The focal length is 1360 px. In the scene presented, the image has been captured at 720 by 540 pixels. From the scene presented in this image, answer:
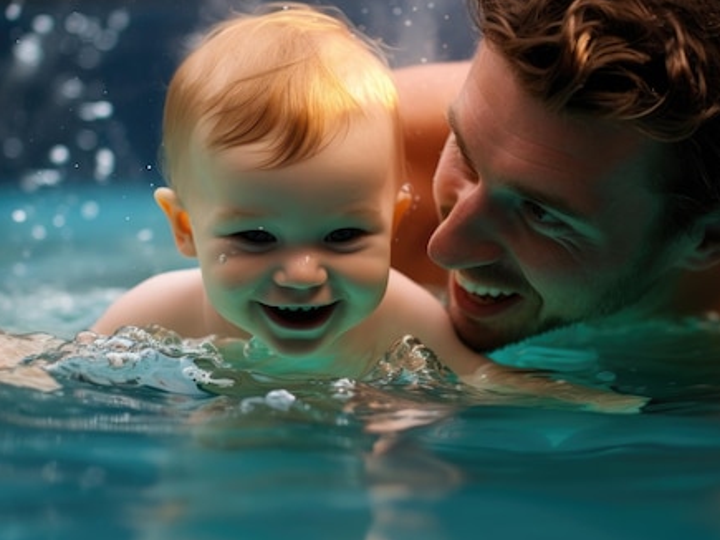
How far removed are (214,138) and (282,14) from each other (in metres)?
0.21

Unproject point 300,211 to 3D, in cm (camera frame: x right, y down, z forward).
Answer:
(-6, -6, 128)

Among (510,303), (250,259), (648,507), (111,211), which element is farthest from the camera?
(111,211)

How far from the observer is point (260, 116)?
1293mm

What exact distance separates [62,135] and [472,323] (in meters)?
2.19

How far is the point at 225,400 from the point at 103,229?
1843 millimetres

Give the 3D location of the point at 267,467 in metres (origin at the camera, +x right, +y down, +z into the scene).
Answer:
(-0.07, 0.15, 1.05)

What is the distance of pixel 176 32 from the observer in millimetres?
3555

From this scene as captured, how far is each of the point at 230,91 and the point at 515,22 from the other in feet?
1.04

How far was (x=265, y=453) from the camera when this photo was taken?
109 centimetres

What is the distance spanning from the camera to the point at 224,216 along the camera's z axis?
1308mm

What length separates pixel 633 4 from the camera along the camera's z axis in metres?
1.35

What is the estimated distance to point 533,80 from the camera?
54.8 inches

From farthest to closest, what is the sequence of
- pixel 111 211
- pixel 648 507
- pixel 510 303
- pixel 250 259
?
pixel 111 211 → pixel 510 303 → pixel 250 259 → pixel 648 507

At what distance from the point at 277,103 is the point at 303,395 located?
0.28m

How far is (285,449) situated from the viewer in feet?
3.59

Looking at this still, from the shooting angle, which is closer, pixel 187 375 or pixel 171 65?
pixel 187 375

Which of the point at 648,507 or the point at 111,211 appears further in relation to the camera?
the point at 111,211

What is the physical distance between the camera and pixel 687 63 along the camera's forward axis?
1.35 m

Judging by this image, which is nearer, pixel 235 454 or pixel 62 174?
pixel 235 454

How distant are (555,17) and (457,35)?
141cm

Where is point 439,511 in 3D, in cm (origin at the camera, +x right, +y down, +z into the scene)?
(5, 17, 94)

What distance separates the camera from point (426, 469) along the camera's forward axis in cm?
104
